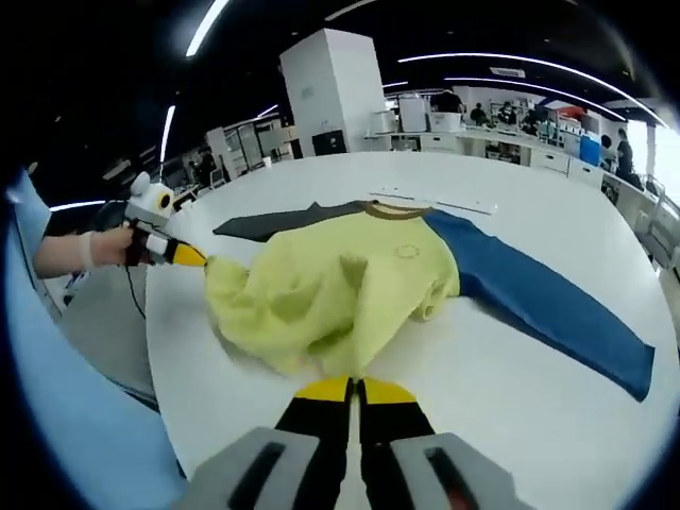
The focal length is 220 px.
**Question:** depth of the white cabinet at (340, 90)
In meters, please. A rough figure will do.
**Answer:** 2.04 meters

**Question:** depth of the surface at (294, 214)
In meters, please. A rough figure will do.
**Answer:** 0.49 meters

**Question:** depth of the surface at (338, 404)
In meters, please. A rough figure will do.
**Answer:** 0.08 meters

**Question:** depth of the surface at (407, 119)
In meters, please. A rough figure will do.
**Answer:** 1.91 meters

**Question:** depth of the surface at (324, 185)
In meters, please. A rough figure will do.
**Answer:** 0.66 meters

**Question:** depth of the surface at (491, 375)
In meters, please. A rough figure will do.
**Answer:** 0.14 meters

